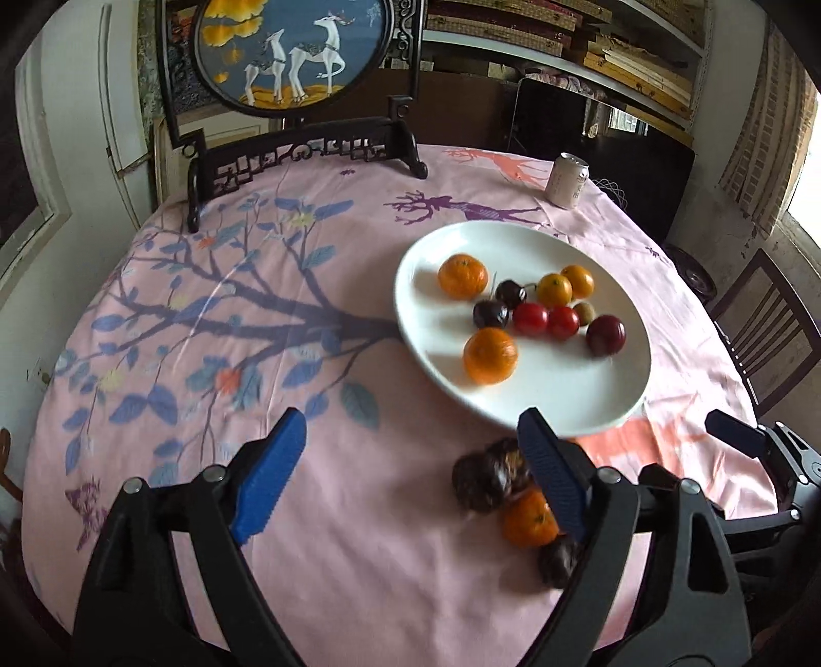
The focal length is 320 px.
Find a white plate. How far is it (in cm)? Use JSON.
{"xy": [583, 394], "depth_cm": 23.6}
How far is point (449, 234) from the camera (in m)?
0.321
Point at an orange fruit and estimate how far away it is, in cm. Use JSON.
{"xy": [491, 353], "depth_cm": 21.4}
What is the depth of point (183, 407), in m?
0.202
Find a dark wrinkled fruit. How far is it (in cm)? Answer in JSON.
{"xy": [488, 313], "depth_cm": 25.7}
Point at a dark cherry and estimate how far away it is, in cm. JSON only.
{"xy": [511, 293], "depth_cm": 27.5}
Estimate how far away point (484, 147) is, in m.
1.042
